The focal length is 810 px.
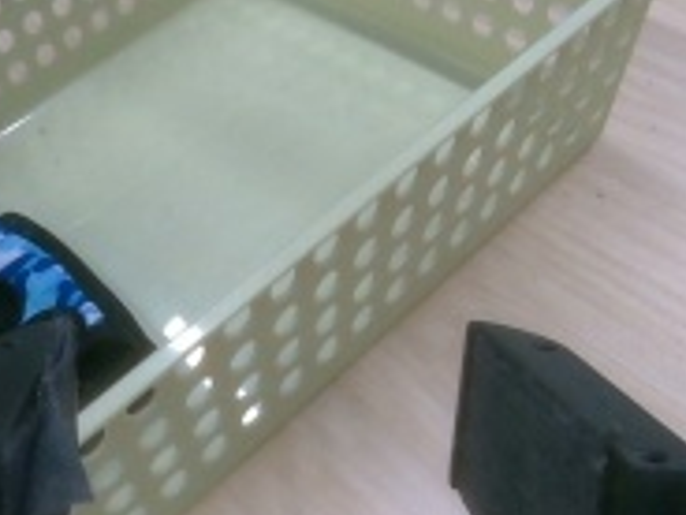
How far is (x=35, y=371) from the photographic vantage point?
8.1 centimetres

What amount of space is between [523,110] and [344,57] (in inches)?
5.04

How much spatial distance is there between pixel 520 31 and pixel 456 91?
0.031 m

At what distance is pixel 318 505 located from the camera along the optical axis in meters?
0.232

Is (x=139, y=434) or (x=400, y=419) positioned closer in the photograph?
(x=139, y=434)

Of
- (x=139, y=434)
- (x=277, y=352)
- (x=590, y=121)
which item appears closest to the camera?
(x=139, y=434)

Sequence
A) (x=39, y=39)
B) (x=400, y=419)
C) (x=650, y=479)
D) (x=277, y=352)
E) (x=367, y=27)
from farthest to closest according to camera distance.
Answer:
(x=367, y=27)
(x=39, y=39)
(x=400, y=419)
(x=277, y=352)
(x=650, y=479)

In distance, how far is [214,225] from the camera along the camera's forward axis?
30.0cm

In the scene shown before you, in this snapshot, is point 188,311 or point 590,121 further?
point 590,121

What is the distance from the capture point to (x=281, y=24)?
375 mm

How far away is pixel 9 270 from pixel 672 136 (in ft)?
0.791

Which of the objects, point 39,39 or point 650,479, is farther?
point 39,39

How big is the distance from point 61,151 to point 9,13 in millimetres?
58

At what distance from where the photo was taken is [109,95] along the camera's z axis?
1.149 feet

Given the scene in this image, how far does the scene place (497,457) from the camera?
0.094 meters

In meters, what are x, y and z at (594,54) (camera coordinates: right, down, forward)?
(0.074, -0.060, 0.267)

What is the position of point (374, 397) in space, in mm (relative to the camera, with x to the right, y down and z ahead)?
(9, 43, 254)

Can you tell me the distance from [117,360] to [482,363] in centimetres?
16.2

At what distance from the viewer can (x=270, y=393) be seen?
0.224 meters

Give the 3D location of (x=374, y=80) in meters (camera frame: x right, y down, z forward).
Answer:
(0.011, -0.072, 0.348)

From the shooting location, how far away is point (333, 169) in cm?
31.6

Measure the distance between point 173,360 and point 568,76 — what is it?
0.158 meters

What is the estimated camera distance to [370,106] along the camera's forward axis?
1.105 ft
